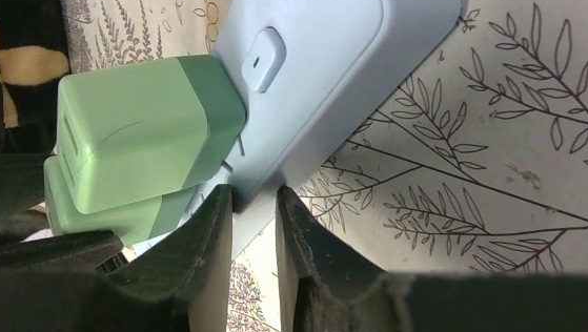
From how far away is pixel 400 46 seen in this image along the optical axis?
94mm

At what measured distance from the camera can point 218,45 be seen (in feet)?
0.434

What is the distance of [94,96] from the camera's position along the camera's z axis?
10.6 centimetres

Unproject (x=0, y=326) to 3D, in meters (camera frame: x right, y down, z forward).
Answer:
(-0.020, 0.011, 0.030)

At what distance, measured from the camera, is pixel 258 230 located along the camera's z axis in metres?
0.180

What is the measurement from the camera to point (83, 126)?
0.337ft

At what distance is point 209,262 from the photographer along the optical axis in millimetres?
85

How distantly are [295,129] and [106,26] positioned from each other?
24.0cm

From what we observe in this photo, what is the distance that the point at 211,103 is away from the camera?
12.1 centimetres

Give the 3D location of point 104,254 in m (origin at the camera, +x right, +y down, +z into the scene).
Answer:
(-0.064, 0.030, 0.150)

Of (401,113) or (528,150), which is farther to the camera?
(401,113)

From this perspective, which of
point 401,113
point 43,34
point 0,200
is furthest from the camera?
point 43,34

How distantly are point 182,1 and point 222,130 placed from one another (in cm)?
10.7

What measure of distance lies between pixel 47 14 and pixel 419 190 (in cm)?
37.8

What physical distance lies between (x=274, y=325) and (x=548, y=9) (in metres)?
0.169

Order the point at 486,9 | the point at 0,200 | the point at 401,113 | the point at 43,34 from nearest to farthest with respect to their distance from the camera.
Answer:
the point at 486,9
the point at 401,113
the point at 0,200
the point at 43,34

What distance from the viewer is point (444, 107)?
0.112m

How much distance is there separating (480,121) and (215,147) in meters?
0.070

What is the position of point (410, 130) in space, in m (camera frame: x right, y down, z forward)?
(0.030, -0.009, 0.121)

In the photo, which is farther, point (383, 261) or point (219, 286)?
point (383, 261)

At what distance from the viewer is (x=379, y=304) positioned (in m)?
0.040

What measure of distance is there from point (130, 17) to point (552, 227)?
0.787 feet

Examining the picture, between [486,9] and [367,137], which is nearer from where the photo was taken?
[486,9]
